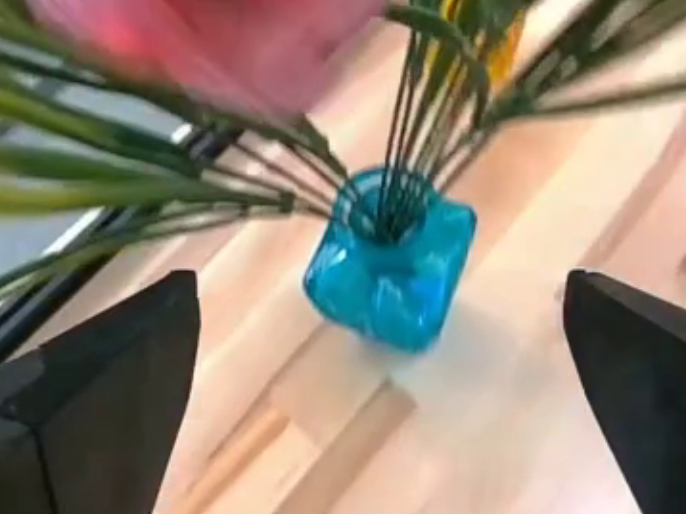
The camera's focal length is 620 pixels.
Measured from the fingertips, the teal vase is 163 mm away.
